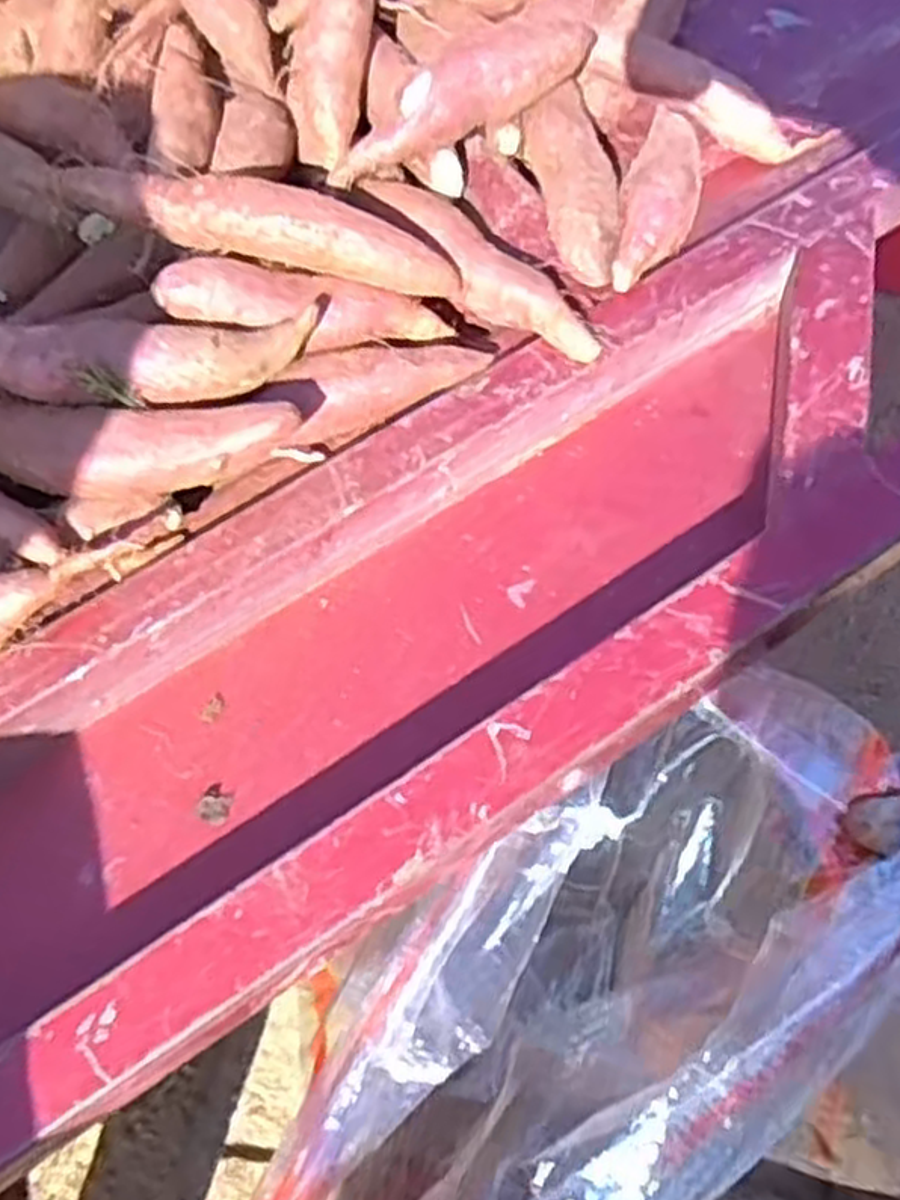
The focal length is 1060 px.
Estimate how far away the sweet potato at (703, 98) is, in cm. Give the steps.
Edge pixels: (597, 35), (800, 156)
Actual size ≈ 13.5 cm
Size in pixels = √((800 − 597)² + (156 − 35)²) = 236 px
Depth = focal length × actual size ÷ size in pixels = 1060 × 13.5 ÷ 236 = 60.6 cm
